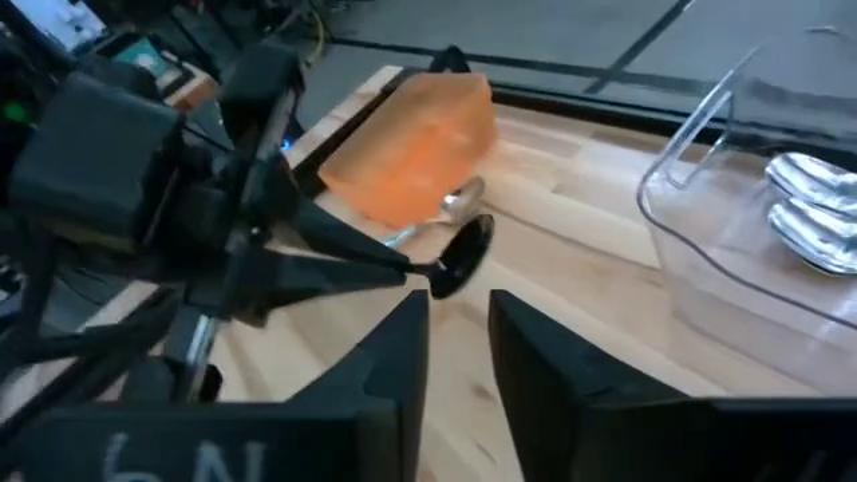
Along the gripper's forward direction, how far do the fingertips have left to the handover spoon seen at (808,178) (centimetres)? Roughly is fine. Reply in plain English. Looks like 18 centimetres.
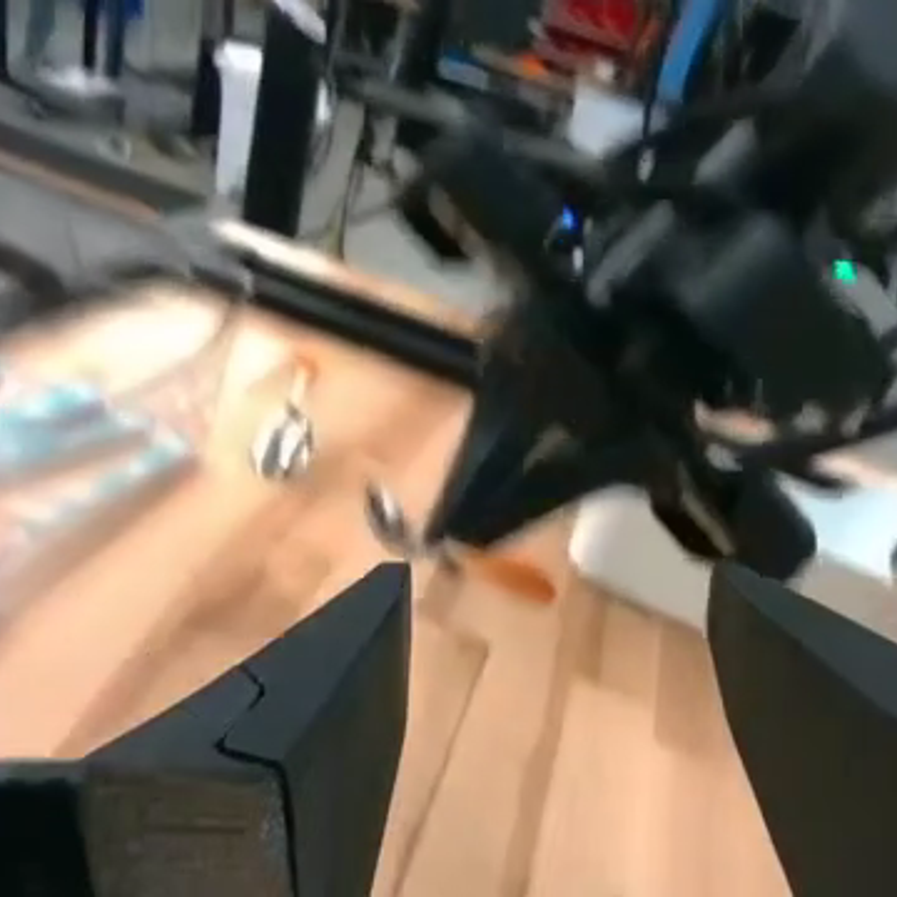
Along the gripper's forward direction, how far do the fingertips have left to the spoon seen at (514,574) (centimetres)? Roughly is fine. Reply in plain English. Looks like 32 centimetres.
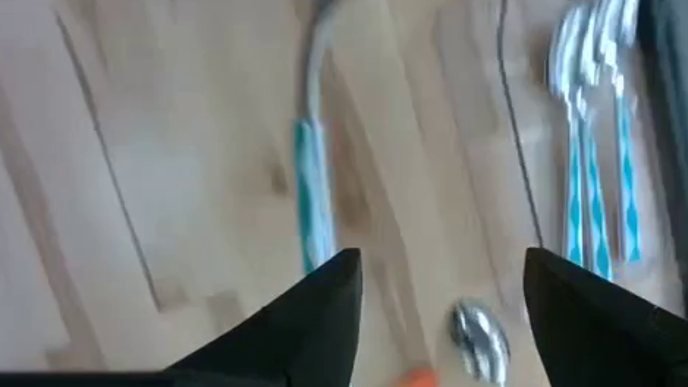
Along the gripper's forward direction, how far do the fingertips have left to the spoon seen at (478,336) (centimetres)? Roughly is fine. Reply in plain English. Looks like 17 centimetres.
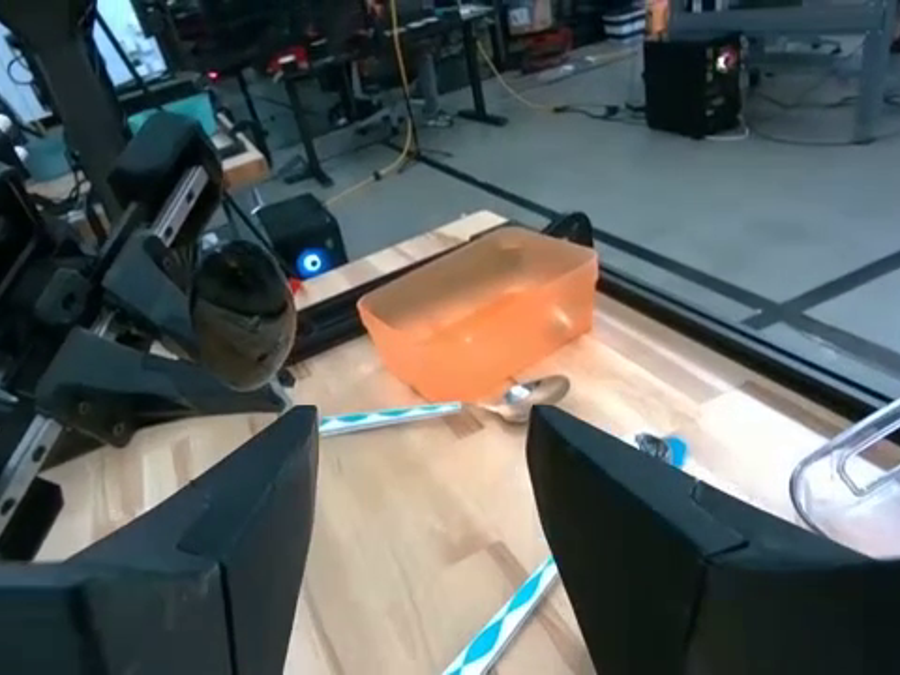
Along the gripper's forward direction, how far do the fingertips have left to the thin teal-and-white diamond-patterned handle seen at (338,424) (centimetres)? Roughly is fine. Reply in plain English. Looks like 35 centimetres.
